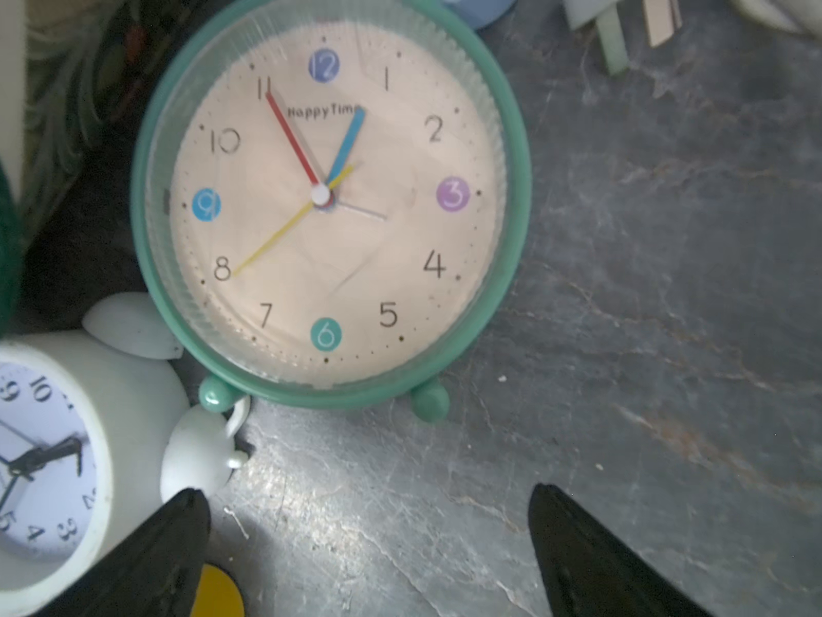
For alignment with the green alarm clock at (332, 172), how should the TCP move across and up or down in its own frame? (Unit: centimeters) To line the gripper up with the green alarm clock at (332, 172) in its own frame, it should move 1.3 cm left and 7.4 cm up.
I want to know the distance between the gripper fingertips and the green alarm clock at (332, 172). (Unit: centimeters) The distance separating the green alarm clock at (332, 172) from the fingertips is 9.4 cm.
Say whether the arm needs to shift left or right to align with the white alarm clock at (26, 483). Relative to the end effector, the white alarm clock at (26, 483) falls on the left.
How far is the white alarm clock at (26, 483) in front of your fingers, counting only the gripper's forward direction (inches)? Depth-wise, along the approach, the white alarm clock at (26, 483) lies in front of the fingers by 0.8 in.
